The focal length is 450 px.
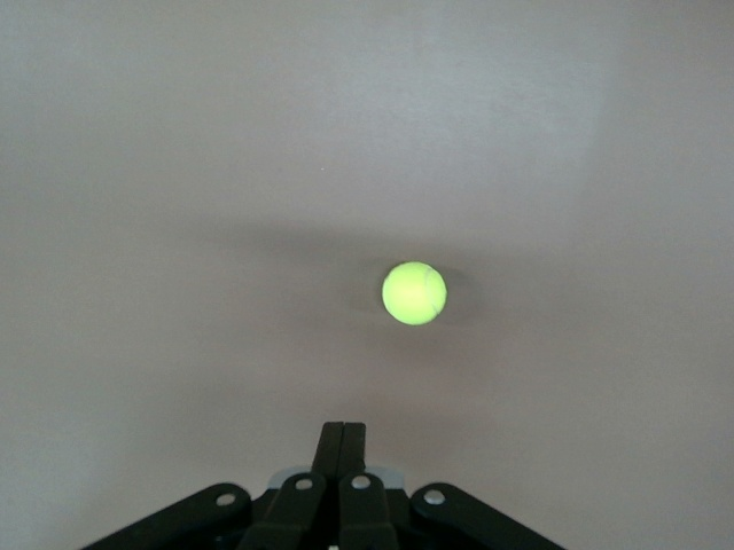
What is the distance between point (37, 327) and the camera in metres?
0.539

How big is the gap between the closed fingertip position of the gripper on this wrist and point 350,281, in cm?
33.4

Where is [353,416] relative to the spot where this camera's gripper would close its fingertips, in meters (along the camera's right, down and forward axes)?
(-0.010, 0.102, 0.369)

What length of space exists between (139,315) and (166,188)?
6.18 inches

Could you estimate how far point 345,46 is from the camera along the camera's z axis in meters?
0.430

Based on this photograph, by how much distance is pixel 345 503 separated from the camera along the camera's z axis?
0.114 metres

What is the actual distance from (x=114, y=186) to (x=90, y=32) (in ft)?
0.500

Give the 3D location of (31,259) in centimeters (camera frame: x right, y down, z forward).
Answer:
(-39.7, -2.4, 51.6)

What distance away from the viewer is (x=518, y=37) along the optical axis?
415mm

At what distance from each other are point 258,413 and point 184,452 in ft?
0.394

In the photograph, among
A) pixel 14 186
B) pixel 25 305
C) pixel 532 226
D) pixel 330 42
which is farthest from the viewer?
pixel 25 305

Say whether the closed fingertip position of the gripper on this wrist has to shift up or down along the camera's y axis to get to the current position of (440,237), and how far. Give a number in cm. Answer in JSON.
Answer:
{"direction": "up", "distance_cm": 10.7}

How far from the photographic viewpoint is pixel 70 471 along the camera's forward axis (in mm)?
592

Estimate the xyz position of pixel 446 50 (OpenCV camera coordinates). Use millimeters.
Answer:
(73, -220, 423)

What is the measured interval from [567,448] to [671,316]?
0.623 ft

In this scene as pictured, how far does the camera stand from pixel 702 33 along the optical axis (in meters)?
0.402

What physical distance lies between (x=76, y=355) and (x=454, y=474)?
49.0cm

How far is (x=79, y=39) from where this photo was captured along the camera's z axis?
0.448 m

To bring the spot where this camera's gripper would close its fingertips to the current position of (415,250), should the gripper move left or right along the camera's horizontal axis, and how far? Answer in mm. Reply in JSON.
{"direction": "right", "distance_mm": 59}

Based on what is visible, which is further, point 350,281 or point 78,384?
point 78,384

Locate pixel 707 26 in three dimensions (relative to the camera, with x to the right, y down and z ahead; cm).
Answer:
(30.4, -22.9, 40.0)

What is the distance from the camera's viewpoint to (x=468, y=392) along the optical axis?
51.4 cm

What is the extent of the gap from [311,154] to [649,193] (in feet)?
1.131

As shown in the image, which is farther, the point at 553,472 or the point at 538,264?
the point at 553,472

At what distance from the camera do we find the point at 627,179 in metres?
0.441

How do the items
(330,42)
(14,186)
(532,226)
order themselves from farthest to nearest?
(14,186) → (532,226) → (330,42)
